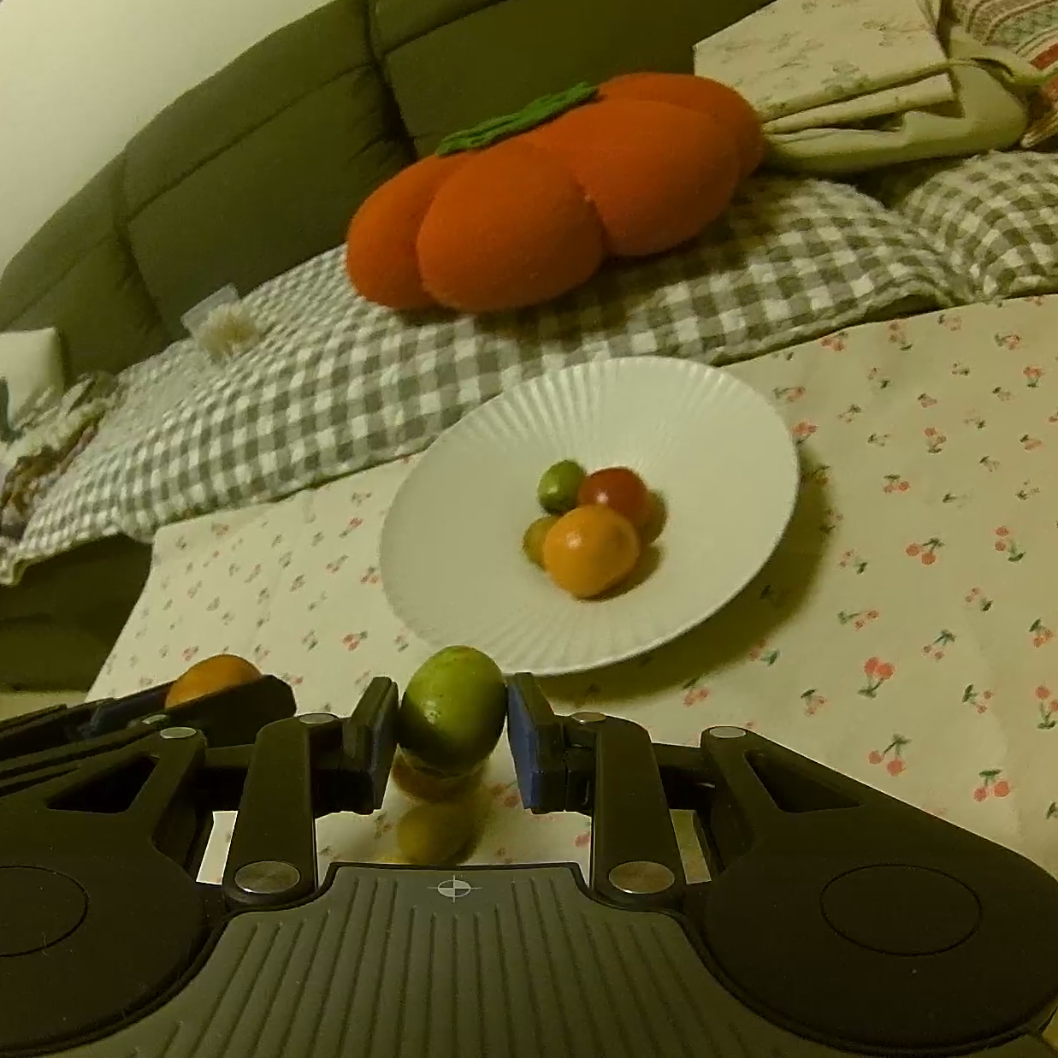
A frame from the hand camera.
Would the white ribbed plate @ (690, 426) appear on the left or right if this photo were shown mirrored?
left
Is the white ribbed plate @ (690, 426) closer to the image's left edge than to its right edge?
no
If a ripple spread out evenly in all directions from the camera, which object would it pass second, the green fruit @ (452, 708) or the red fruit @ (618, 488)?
the red fruit
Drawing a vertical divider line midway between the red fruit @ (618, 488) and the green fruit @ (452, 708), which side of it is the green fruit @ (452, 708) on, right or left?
left
